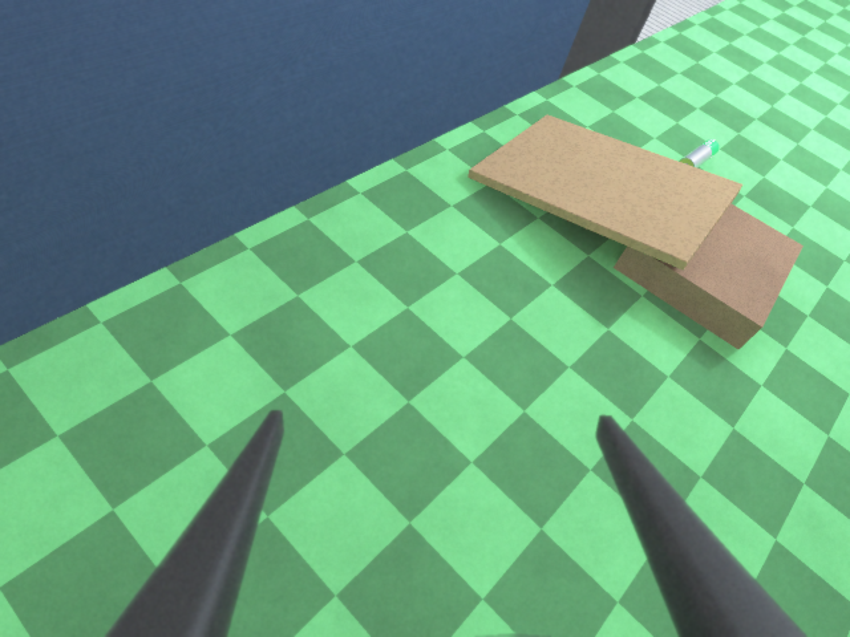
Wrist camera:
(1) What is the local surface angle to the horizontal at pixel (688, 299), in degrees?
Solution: 90°.
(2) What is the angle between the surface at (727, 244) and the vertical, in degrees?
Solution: 90°.
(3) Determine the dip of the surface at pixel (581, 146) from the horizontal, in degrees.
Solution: 11°.
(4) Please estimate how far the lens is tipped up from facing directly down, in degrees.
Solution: 40°.
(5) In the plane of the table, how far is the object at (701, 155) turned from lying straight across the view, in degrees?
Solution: 45°.
